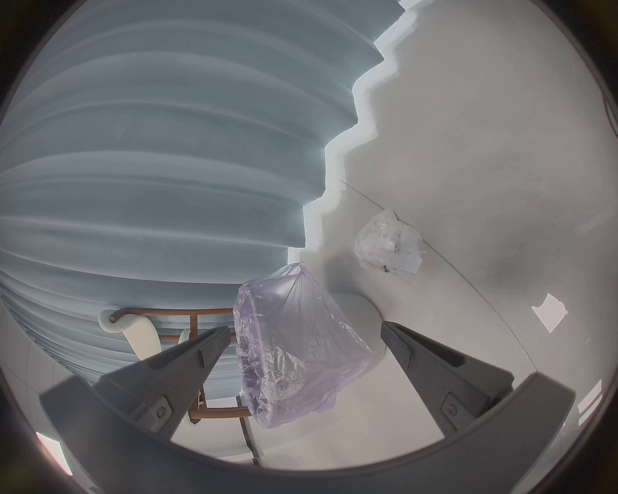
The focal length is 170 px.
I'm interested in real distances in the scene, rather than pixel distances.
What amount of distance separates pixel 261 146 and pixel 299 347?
0.403m

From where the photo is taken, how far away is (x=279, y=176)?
0.386 metres

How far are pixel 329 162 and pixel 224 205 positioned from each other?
0.333 m

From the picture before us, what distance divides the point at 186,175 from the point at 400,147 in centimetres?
49.4

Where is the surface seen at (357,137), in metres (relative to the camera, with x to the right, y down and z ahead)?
(0.124, -0.281, 0.366)

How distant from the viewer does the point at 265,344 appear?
149mm

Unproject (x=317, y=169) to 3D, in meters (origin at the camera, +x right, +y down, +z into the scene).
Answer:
(0.025, -0.210, 0.420)

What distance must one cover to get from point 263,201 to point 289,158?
5.97 inches

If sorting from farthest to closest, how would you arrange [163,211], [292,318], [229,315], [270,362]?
[229,315]
[163,211]
[292,318]
[270,362]

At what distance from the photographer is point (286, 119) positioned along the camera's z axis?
36.6 cm

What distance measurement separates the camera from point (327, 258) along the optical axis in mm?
463

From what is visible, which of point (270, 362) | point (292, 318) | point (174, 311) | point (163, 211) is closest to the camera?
point (270, 362)

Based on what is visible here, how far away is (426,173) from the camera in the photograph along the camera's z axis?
225mm

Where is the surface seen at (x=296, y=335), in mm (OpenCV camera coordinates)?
(-13, 94, 164)

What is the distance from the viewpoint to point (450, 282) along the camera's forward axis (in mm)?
188

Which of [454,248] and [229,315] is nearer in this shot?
[454,248]

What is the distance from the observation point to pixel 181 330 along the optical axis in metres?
0.653

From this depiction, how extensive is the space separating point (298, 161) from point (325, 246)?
24.4 centimetres

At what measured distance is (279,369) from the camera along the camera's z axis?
0.140m

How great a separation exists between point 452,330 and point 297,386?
0.221 m

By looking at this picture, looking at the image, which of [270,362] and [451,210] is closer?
[270,362]

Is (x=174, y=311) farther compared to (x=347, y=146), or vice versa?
(x=174, y=311)

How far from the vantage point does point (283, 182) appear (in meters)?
0.408
